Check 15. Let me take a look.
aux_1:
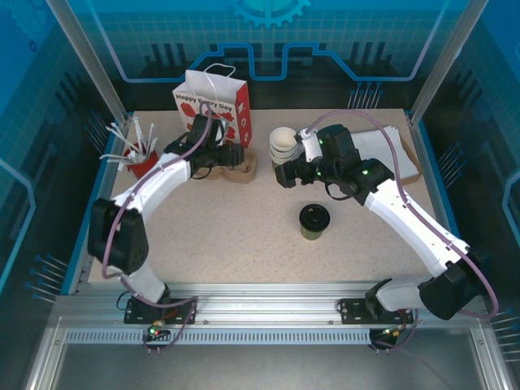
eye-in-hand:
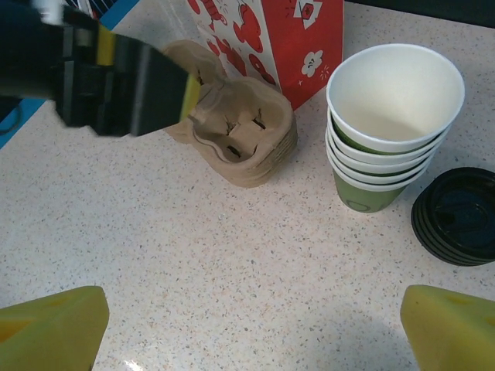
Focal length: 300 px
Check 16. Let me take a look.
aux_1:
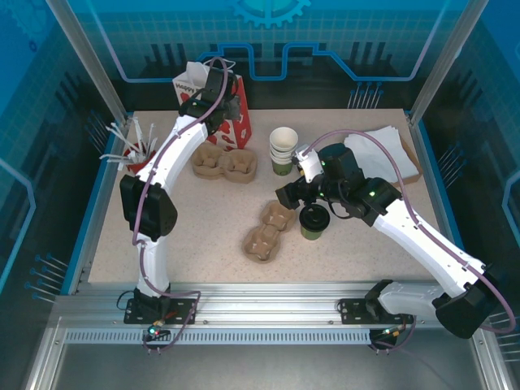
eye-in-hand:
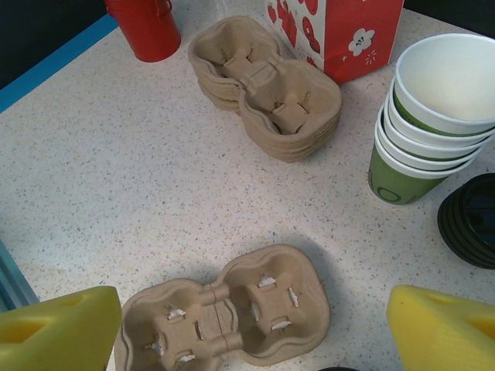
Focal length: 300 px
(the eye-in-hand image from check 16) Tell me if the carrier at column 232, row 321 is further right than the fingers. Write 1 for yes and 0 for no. 0
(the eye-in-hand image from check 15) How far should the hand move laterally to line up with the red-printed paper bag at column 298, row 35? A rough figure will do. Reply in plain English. The TCP must translate sideways to align with the red-printed paper bag at column 298, row 35, by 5 centimeters to the right.
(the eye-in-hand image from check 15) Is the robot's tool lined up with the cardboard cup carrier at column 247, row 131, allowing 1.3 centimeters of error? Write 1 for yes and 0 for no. 0
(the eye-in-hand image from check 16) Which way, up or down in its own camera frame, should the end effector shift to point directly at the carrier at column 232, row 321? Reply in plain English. For the jaws to point directly at the carrier at column 232, row 321, the camera frame direction is down.
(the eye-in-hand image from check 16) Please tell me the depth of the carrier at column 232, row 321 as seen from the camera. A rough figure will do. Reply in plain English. The scene depth at the carrier at column 232, row 321 is 29 centimeters.
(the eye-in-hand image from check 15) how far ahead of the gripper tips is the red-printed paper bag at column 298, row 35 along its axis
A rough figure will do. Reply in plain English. Along where the gripper points, the separation between its tips and the red-printed paper bag at column 298, row 35 is 31 centimeters.
